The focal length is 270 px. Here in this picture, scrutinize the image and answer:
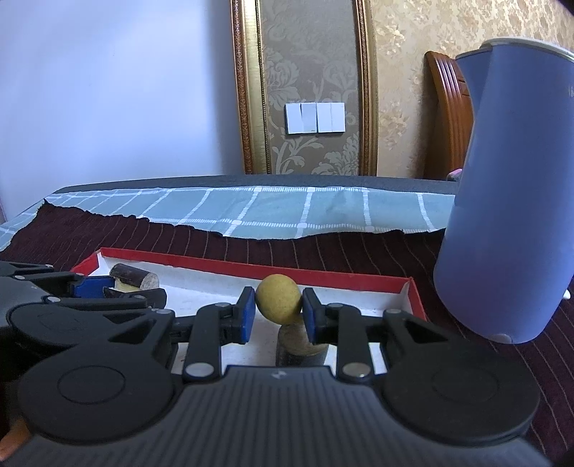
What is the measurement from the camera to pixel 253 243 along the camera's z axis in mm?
313

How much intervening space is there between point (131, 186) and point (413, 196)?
604 mm

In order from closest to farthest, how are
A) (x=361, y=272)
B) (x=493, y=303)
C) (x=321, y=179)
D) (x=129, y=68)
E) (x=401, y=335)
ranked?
(x=401, y=335) → (x=493, y=303) → (x=361, y=272) → (x=321, y=179) → (x=129, y=68)

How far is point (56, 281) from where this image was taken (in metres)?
0.133

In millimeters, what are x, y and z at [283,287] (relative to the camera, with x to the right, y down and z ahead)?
(2, 31, 138)

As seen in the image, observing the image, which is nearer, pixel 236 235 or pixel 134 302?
pixel 134 302

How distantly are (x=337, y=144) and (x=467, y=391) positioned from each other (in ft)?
2.603

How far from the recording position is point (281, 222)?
36.6cm

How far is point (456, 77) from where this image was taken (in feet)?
2.141

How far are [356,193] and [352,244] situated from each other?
15.0 cm

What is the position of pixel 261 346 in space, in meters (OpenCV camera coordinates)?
(-0.013, 0.087, 0.184)

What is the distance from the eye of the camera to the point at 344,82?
0.681m

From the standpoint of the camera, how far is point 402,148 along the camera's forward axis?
83.7cm

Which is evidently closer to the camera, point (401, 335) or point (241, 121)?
point (401, 335)

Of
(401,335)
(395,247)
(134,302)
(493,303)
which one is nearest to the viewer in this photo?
(401,335)

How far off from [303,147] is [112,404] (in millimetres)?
781

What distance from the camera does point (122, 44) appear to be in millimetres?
619

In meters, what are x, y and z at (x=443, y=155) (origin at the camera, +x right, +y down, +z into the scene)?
(0.553, -0.248, 0.755)

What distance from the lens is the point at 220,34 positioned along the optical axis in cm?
64.8

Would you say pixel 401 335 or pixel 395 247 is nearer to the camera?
pixel 401 335

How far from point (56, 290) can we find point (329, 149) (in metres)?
0.761

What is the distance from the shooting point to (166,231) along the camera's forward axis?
35.3 centimetres

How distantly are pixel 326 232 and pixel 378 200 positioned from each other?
120mm
